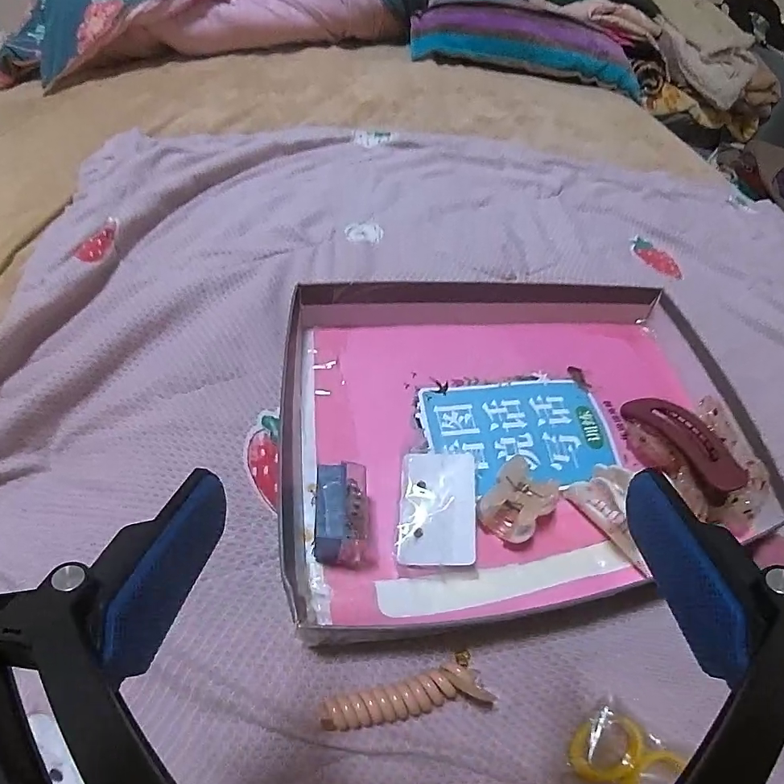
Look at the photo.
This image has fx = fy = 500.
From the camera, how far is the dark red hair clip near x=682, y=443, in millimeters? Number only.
277
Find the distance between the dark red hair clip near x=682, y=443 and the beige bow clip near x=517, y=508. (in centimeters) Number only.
11.9
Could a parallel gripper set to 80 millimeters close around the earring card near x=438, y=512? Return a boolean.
True
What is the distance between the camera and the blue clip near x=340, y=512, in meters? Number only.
0.225
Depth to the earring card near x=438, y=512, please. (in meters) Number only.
0.251
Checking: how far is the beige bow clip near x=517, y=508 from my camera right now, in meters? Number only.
0.247
